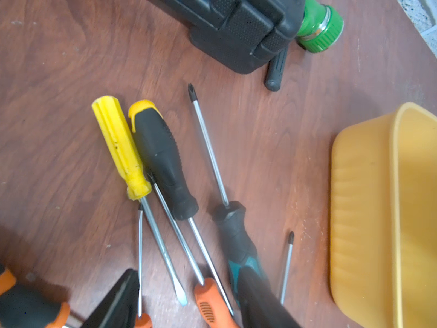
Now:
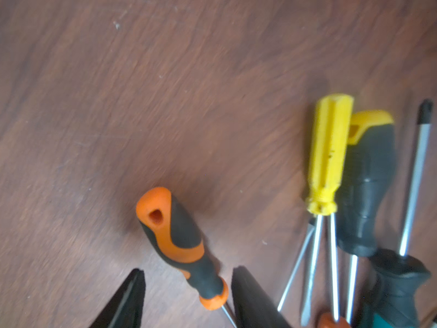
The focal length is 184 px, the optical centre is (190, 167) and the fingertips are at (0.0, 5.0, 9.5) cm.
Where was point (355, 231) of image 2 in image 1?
[175, 199]
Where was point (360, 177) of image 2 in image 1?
[149, 155]
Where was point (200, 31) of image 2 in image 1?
out of view
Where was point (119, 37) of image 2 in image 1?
out of view
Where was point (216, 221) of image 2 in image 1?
[40, 248]
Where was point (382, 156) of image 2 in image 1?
[156, 133]
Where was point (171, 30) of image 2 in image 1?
out of view
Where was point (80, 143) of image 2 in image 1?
out of view
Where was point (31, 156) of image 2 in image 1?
out of view
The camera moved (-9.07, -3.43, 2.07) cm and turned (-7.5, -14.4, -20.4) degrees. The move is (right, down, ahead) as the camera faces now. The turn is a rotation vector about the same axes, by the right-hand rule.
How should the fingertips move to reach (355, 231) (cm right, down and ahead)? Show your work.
Same point in image 1: (175, 199)
Lens distortion: small
With the camera's turn undone = (175, 199) rotated by (7.5, 14.4, 20.4) degrees = (215, 176)
Parallax in x = 215 - 355 = -140 px
Pixels from centre = 215 - 190 = 25 px
Depth = (focal length × move right - pixels from centre × move ahead) / parallax = (184 × (-9.07) - 25 × 2.07) / (-140) = (-1668.88 - 51.75) / (-140) = -1720.63 / (-140) = 12.3 cm
Right of the camera ≈ 11.1 cm
Down from the camera ≈ 4.0 cm
From the fingertips = (right, down, depth) - fingertips = (11.1, 4.0, 12.3) - (0.0, 5.0, 9.5) = (11.1, -1.0, 2.8) cm
Would the fingertips close on that exact spot? no
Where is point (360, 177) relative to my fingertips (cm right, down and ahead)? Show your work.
Same point in image 1: (149, 155)
Lens distortion: small
With the camera's turn undone = (149, 155) rotated by (7.5, 14.4, 20.4) degrees = (206, 126)
Parallax in x = 206 - 360 = -154 px
Pixels from centre = 206 - 190 = 16 px
Depth = (focal length × move right - pixels from centre × move ahead) / parallax = (184 × (-9.07) - 16 × 2.07) / (-154) = (-1668.88 - 33.12) / (-154) = -1702 / (-154) = 11.1 cm
Right of the camera = (x - centre x) × depth / focal length = (360 - 190) × 11.1 / 184 = 10.3 cm
Down from the camera = (y - centre y) × depth / focal length = (177 - 167) × 11.1 / 184 = 0.6 cm
From the fingertips = (right, down, depth) - fingertips = (10.3, 0.6, 11.1) - (0.0, 5.0, 9.5) = (10.3, -4.4, 1.6) cm
Would the fingertips close on that exact spot? no
